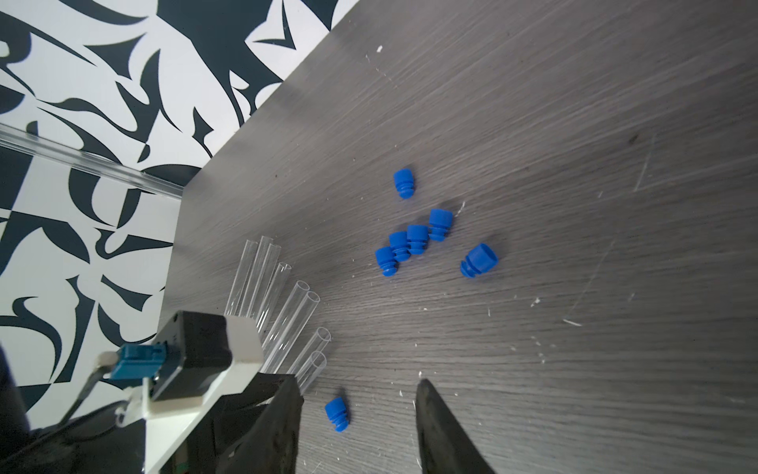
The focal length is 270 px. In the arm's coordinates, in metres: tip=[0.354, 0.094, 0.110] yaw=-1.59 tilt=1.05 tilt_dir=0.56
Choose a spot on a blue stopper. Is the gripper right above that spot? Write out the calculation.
Blue stopper: at (480, 260)
Going straight down, the gripper lands at: (479, 371)
Offset right in the picture ≈ 0.016 m
Offset up in the picture ≈ 0.059 m
Picture right, in the arm's axes = (cos(yaw), sin(yaw)) = (cos(-1.59), sin(-1.59)) = (-0.019, -1.000)
Picture up, in the arm's axes = (-sin(yaw), cos(yaw)) = (1.000, -0.019)
Move = offset right × picture right + offset up × picture up = 0.016 × (-0.019, -1.000) + 0.059 × (1.000, -0.019) = (0.059, -0.017) m
Target = tip + move = (0.354, 0.094) + (0.059, -0.017) = (0.413, 0.077) m
Distance to move = √(0.059² + (-0.017)²) = 0.061 m
Lined up (within 0.02 m)? 0.061 ≥ 0.02, so no
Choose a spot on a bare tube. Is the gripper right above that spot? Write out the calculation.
Bare tube: at (314, 366)
Going straight down, the gripper lands at: (479, 371)
Offset right in the picture ≈ -0.159 m
Offset up in the picture ≈ -0.005 m
Picture right, in the arm's axes = (cos(yaw), sin(yaw)) = (cos(-1.59), sin(-1.59)) = (-0.019, -1.000)
Picture up, in the arm's axes = (-sin(yaw), cos(yaw)) = (1.000, -0.019)
Move = offset right × picture right + offset up × picture up = -0.159 × (-0.019, -1.000) + (-0.005) × (1.000, -0.019) = (-0.002, 0.159) m
Target = tip + move = (0.354, 0.094) + (-0.002, 0.159) = (0.352, 0.253) m
Distance to move = √((-0.002)² + 0.159²) = 0.159 m
Lined up (within 0.02 m)? 0.159 ≥ 0.02, so no
